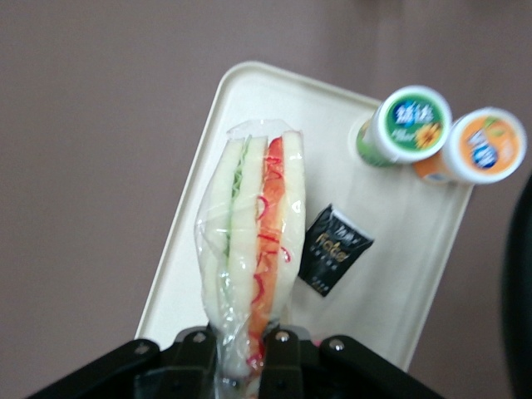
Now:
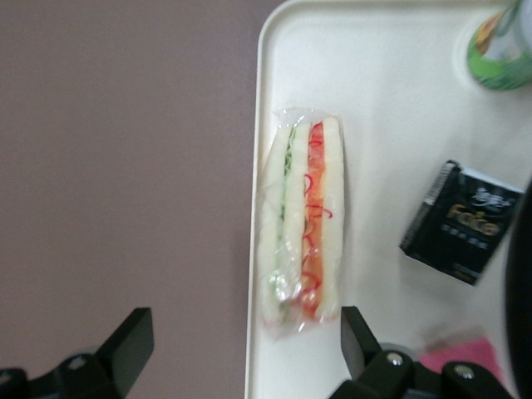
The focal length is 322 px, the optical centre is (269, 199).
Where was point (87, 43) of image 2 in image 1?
[89, 40]
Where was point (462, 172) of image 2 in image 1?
[332, 212]
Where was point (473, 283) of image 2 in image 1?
[324, 295]
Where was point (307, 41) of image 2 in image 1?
[254, 93]
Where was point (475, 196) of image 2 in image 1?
[337, 231]
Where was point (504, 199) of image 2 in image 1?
[354, 238]
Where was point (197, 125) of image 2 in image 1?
[157, 127]
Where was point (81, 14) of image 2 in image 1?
[92, 17]
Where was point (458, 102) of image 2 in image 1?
[345, 166]
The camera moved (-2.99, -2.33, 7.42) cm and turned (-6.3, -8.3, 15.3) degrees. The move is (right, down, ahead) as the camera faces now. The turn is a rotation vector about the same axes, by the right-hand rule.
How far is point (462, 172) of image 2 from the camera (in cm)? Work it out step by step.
Match in image 1: (332, 212)
Lens distortion: small
Corrected for the turn = (332, 212) rotated by (6.3, 8.3, -15.3) degrees = (379, 152)
Disparity in x = 379 - 462 = -83 px
Pixels from centre = 379 - 269 = 110 px
Depth = (focal length * move right - pixels from centre * move ahead) / disparity = (322 * (-2.99) - 110 * 7.42) / (-83) = (-962.78 - 816.2) / (-83) = -1778.98 / (-83) = 21.4 cm
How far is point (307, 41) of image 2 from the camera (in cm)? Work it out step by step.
Match in image 1: (254, 93)
Lens distortion: small
Corrected for the turn = (254, 93) rotated by (6.3, 8.3, -15.3) degrees = (267, 55)
Disparity in x = 267 - 307 = -40 px
Pixels from centre = 267 - 269 = -2 px
Depth = (focal length * move right - pixels from centre * move ahead) / disparity = (322 * (-2.99) - (-2) * 7.42) / (-40) = (-962.78 - (-14.84)) / (-40) = -947.94 / (-40) = 23.7 cm
